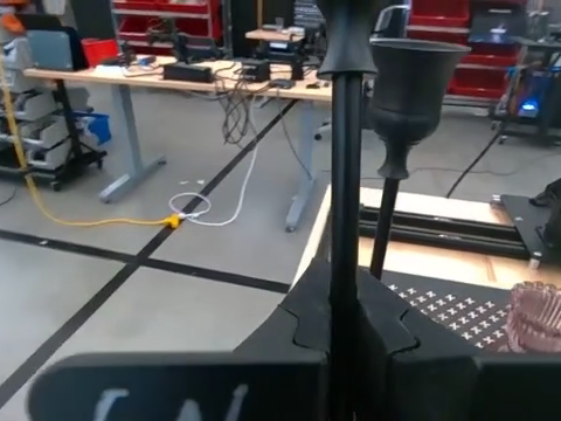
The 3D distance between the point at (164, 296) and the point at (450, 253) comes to 1.41 meters.
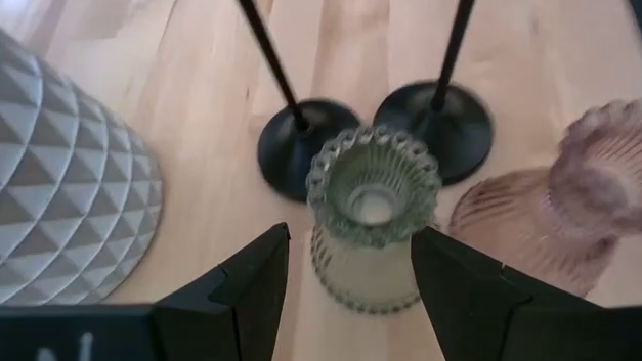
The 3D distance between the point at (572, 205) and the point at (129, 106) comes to 0.28 meters.
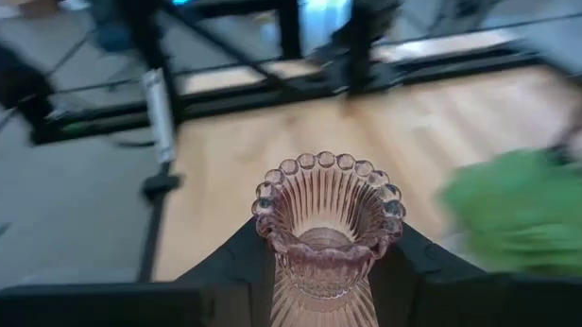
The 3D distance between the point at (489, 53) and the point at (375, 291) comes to 0.73 meters.
